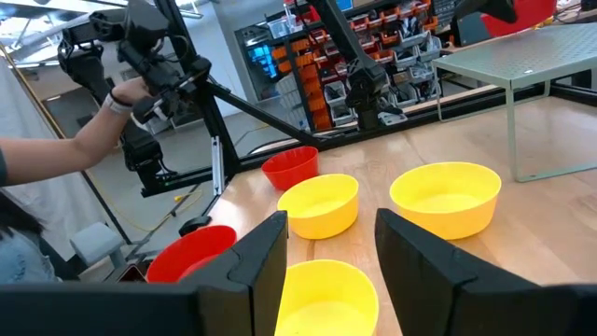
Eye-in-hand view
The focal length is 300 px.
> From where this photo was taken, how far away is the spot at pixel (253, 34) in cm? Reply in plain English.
Around 464.3cm.
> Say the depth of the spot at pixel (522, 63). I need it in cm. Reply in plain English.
I'd say 38.4cm.
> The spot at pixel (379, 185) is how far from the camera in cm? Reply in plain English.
It's 49.7cm away.
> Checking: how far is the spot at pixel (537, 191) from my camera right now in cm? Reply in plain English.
About 36.2cm.
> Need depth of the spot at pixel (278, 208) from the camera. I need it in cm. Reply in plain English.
Estimated at 43.6cm.
